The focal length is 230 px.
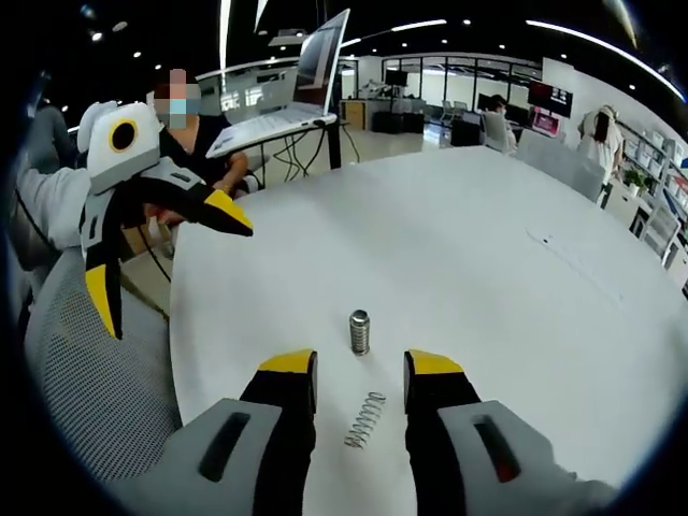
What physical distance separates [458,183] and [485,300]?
0.363 metres

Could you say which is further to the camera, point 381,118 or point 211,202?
point 381,118

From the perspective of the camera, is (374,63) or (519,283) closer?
(519,283)

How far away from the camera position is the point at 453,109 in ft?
13.575

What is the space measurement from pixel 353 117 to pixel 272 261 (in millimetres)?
5395

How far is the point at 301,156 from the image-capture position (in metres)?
3.030

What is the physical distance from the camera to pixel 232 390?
16.4 centimetres

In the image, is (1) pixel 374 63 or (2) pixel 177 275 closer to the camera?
(2) pixel 177 275

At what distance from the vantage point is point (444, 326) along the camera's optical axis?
0.215 m

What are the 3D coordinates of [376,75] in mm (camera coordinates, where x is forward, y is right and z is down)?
(4531, 621, -4616)

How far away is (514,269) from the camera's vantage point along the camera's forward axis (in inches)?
10.61

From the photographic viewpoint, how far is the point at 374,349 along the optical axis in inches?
7.90

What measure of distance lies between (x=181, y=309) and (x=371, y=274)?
0.259 m

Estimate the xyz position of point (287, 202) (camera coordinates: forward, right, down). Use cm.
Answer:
(43.6, -13.0, -10.5)

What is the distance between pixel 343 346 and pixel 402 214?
256 mm

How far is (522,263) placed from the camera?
277 mm

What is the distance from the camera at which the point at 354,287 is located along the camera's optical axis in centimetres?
26.3
